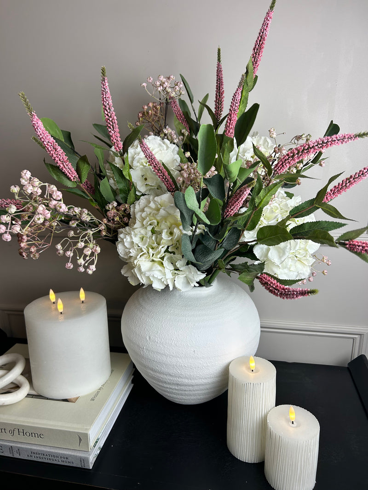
Q1. Does the round white vase near (190, 337) measure less than 44 cm from side to side? Return a boolean.
A1. true

Q2. Would the short ribbed candle near (250, 407) go between two walls 5 cm apart? Return a boolean.
A2. false

Q3. how wide is the three-wick candle near (68, 343), more than 8.4 cm? Return a boolean.
A3. true

Q4. The short ribbed candle near (250, 407) — real length? (in centimetres)
A4. about 16.8 cm

